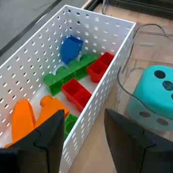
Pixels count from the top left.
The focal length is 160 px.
[INFO] the teal die located at column 164, row 96 forward separation from the gripper tips along the tool axis (inches): 4.3
[INFO] end effector lateral offset to the teal die located at column 164, row 96 (inches; positive means right): 4.8
